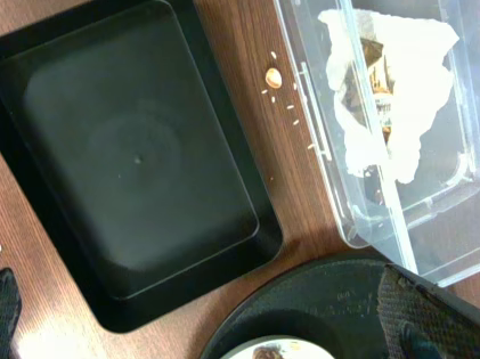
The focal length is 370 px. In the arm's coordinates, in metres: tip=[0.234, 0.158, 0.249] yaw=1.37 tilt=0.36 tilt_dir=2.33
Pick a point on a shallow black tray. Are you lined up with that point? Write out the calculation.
Shallow black tray: pixel (95, 87)
Spot straight below the gripper: (141, 148)
Offset right in the image: about -0.039 m
Offset up in the image: about 0.055 m
Image right, in the arm's axes = (cos(yaw), sin(yaw)) = (cos(1.37), sin(1.37)) = (0.199, 0.980)
Image up, in the arm's axes = (-sin(yaw), cos(yaw)) = (-0.980, 0.199)
Move = offset right * image right + offset up * image up = -0.039 * (0.199, 0.980) + 0.055 * (-0.980, 0.199) = (-0.062, -0.027) m
New position = tip + move = (0.234, 0.158) + (-0.062, -0.027) = (0.172, 0.131) m
Length of the move = sqrt((-0.062)^2 + (-0.027)^2) = 0.068 m
Lined up (within 0.02 m)? 0.068 >= 0.02, so no
